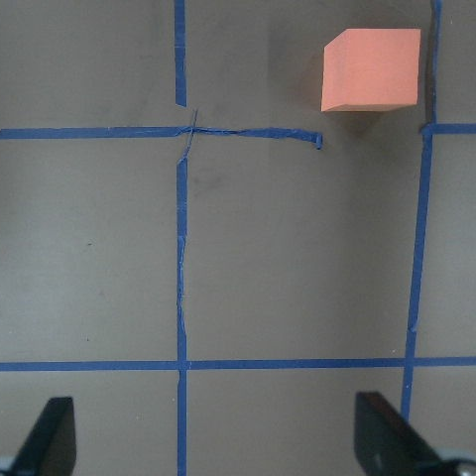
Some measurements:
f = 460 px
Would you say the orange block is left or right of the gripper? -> To grasp the orange block, the jaws have to slide right.
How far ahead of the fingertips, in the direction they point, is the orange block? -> The approach depth from the fingertips to the orange block is about 235 mm.
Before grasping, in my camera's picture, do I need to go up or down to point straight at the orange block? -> In the wrist camera frame, the gripper points at the orange block by going up.
